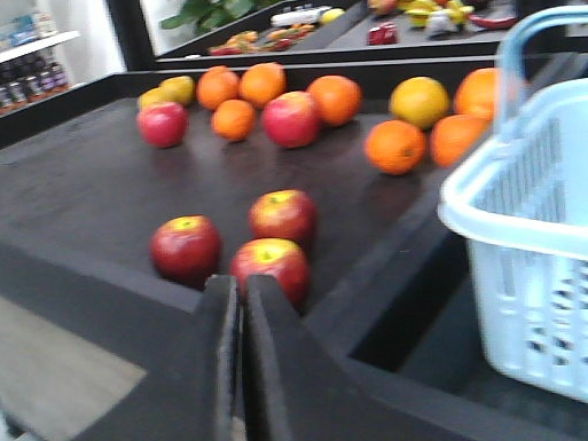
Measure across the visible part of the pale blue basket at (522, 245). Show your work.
True size ~ 24.8 cm
Opposite edges: (522, 21), (522, 382)
Size in pixels = 382 - 21 = 361 px
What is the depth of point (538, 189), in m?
0.480
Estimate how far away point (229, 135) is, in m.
1.022
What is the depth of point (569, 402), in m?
0.384
